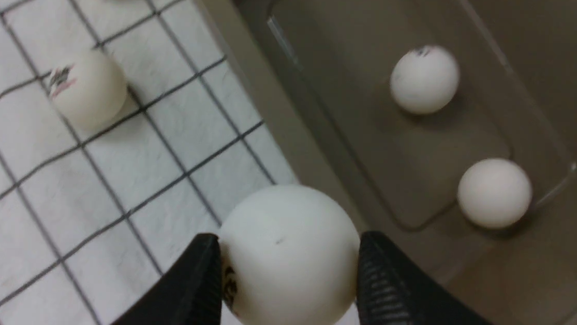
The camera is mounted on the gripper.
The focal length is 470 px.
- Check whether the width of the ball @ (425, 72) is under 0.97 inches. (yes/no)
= no
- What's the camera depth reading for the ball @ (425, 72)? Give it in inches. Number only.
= 11.2
